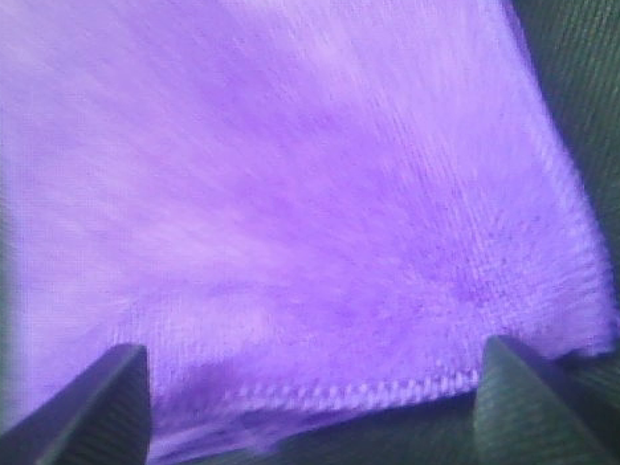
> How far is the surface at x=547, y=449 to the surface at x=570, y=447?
Roughly 0.3 inches in a straight line.
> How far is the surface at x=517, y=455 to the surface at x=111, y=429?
Roughly 2.4 inches in a straight line.
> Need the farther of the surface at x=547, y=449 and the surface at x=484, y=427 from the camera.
The surface at x=484, y=427 is deeper.
